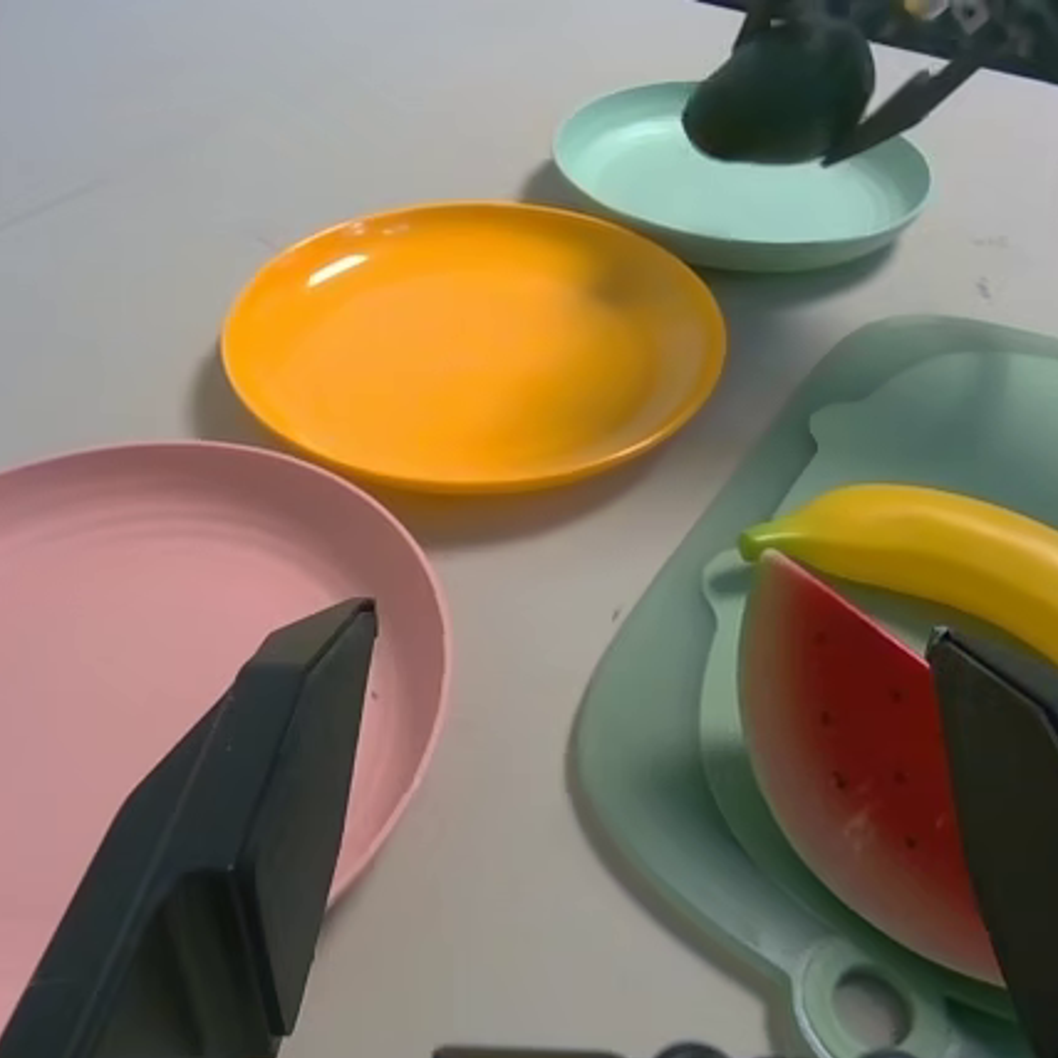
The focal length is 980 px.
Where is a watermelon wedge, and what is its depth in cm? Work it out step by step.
Pixel: (838, 699)
Edge pixels: (805, 570), (890, 935)
Size in the image = √((890 − 805)² + (935 − 570)²) = 375 px
True size ≈ 9.0 cm
Depth = focal length × true size ÷ size in the image = 980 × 9.0 ÷ 375 = 23.5 cm
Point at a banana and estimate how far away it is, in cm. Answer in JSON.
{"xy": [955, 551], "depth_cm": 31.3}
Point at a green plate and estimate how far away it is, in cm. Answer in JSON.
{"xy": [766, 229], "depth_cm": 49.8}
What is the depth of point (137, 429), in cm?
38.2
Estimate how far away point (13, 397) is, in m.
0.40
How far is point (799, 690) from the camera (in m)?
0.24
